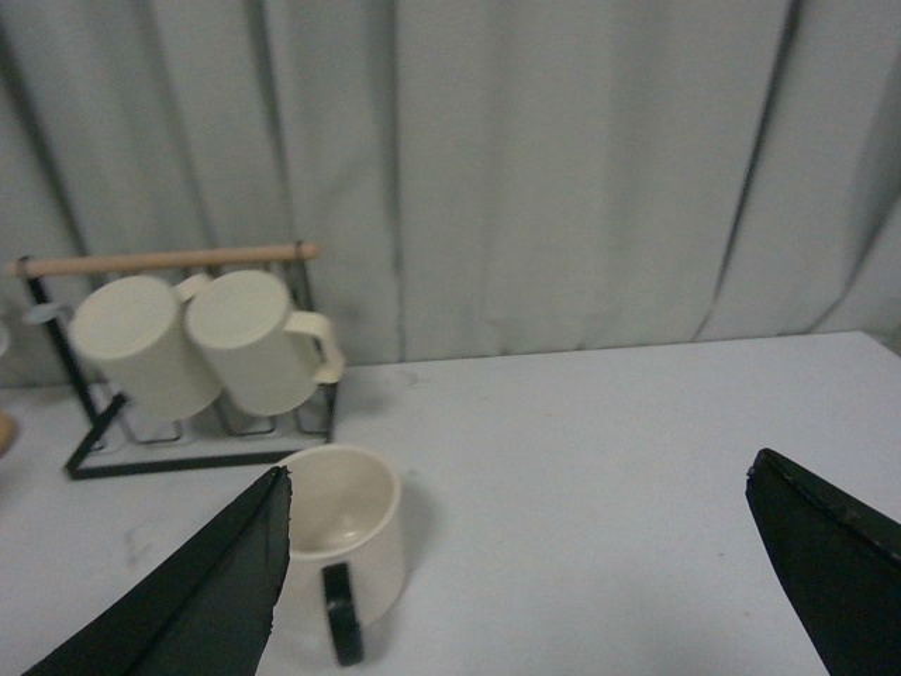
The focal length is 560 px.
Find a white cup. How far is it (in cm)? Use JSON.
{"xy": [245, 324], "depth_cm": 40.0}
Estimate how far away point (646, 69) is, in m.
0.453
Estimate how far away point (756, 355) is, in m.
0.628
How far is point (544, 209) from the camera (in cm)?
51.7
